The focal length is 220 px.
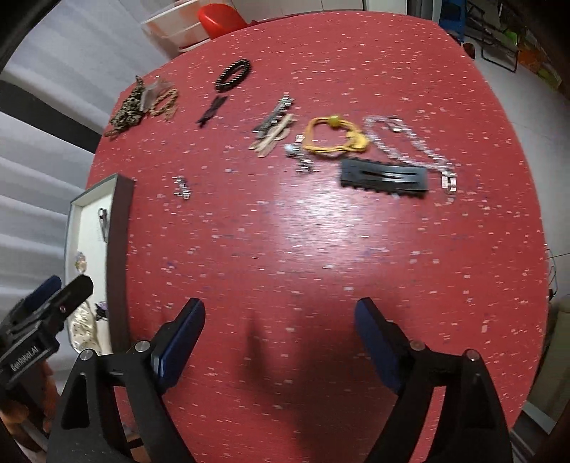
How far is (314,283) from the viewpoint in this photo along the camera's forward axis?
0.581 ft

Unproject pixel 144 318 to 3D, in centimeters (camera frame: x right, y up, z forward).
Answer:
(-16.8, -9.3, 22.6)

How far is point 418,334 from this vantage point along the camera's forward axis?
0.480 feet

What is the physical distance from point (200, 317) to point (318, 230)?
118 mm

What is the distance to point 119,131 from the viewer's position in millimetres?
305

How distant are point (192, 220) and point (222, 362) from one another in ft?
0.491

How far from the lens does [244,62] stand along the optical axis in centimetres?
22.8

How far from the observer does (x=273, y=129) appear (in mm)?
206

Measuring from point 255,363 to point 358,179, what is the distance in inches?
7.38

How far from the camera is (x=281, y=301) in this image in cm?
18.3

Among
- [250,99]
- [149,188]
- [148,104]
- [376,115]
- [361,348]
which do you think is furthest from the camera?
[148,104]

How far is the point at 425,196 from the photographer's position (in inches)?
6.25

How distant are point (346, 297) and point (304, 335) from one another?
4.7 cm

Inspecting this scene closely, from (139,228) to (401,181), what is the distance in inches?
11.75

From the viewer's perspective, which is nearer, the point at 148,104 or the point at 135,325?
the point at 135,325

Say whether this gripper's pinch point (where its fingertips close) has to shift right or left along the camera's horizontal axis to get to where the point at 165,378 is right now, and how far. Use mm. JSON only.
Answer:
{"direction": "left", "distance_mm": 44}

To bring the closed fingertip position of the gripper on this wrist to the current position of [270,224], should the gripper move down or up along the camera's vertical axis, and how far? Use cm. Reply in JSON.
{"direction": "up", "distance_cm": 5.3}

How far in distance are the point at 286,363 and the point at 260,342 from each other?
1.22 inches

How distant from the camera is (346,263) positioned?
0.172m

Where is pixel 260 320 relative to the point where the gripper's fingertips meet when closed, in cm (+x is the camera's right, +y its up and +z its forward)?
(-1.7, -3.1, 5.6)

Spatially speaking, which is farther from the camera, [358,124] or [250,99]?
[250,99]

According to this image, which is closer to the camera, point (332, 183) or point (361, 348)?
point (361, 348)

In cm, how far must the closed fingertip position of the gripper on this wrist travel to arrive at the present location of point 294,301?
5.3

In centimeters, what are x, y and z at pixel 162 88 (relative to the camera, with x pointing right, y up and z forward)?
(-20.8, 27.8, 27.9)

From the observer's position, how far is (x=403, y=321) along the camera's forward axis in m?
0.152

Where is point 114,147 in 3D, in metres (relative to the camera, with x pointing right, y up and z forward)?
(-0.316, 0.185, 0.306)

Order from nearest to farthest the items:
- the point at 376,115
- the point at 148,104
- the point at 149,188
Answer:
the point at 376,115 → the point at 149,188 → the point at 148,104
